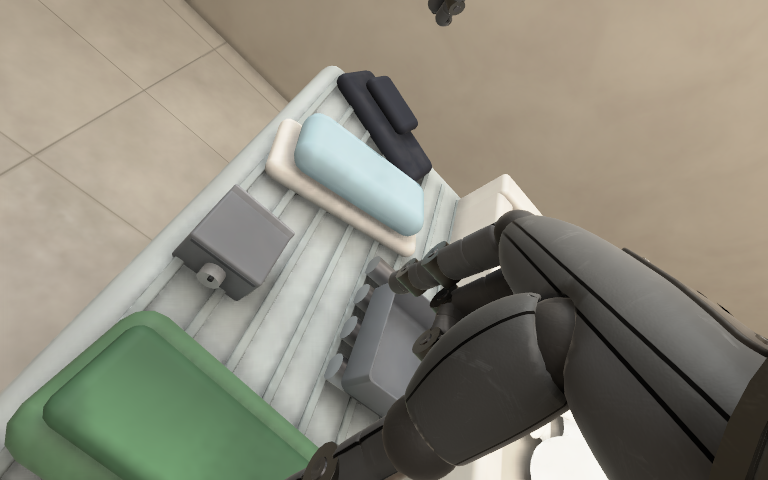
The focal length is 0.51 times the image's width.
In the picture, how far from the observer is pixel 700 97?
4.844 ft

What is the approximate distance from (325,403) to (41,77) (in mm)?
1362

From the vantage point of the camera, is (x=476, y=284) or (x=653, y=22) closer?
(x=476, y=284)

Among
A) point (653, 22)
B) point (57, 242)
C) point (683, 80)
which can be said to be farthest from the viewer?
point (683, 80)

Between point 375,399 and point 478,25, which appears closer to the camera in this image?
point 375,399

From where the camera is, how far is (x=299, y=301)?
53.3 centimetres

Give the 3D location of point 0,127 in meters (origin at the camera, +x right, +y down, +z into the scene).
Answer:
(-1.025, -0.301, 1.070)

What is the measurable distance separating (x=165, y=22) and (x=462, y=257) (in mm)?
1934

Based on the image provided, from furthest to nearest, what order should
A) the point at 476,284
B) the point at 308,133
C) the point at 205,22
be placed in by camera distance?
1. the point at 205,22
2. the point at 308,133
3. the point at 476,284

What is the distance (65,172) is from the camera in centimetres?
113.5

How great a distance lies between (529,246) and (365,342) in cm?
42.1

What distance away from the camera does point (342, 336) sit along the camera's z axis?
53.8cm

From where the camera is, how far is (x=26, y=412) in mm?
282

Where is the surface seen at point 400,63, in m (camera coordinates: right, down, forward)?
(0.069, -0.736, 1.671)

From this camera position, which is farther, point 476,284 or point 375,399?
point 375,399

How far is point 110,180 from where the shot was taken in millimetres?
1211

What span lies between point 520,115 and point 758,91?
2.619 feet

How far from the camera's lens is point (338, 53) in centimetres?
170.9

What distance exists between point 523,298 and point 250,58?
203.9 cm

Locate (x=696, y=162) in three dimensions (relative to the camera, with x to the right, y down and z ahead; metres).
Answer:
(1.275, -0.316, 1.634)

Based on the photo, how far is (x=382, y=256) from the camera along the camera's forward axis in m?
0.690

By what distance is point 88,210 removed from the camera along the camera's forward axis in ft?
3.729

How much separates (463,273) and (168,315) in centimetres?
37.7
